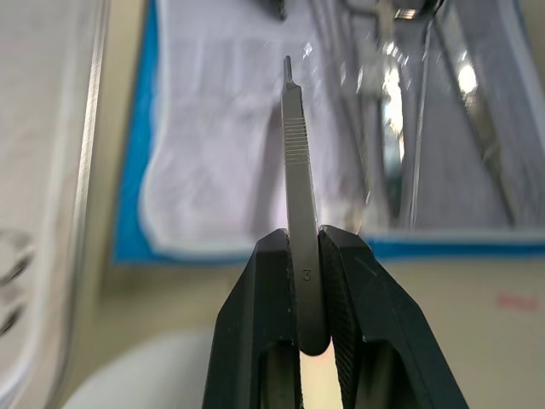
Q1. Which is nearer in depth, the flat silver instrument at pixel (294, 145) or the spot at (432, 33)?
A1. The flat silver instrument at pixel (294, 145).

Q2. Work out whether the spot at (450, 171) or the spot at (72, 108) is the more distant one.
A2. The spot at (72, 108).

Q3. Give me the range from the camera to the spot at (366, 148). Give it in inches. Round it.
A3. 6in.

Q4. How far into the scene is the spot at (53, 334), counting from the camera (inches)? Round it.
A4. 5in.

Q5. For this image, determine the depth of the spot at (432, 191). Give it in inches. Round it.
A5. 6in.

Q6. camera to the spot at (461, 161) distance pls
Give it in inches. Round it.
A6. 6in.

